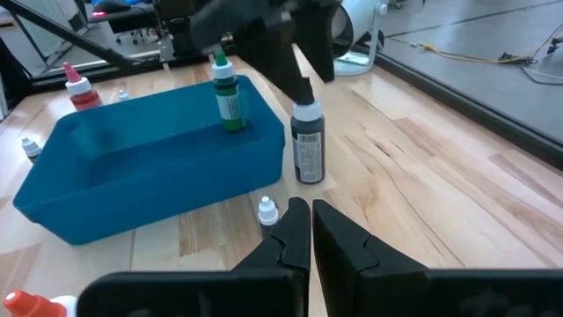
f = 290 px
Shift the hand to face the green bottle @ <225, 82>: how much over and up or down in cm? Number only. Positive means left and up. (8.6, 1.9)
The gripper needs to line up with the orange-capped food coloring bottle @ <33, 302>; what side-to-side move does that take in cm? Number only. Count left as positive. 11.4
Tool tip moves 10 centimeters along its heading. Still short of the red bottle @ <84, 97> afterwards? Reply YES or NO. YES.
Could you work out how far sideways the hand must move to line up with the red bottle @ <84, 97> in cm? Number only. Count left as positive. 28.6
